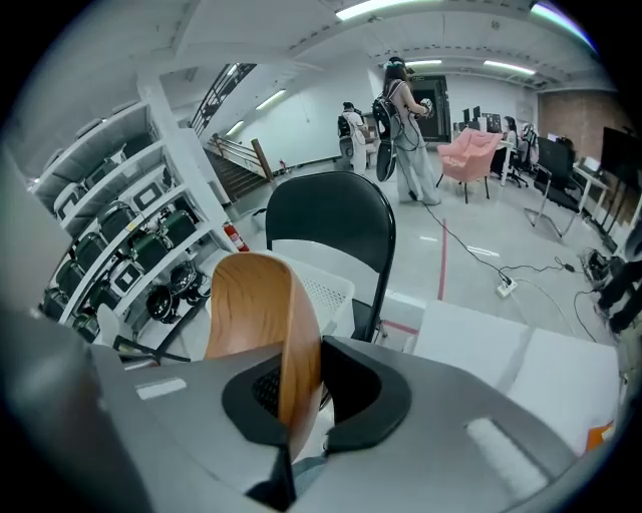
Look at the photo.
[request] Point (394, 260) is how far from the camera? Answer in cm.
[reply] 109.9
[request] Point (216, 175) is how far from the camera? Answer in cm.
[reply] 276.6
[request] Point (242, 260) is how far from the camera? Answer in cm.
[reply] 16.4
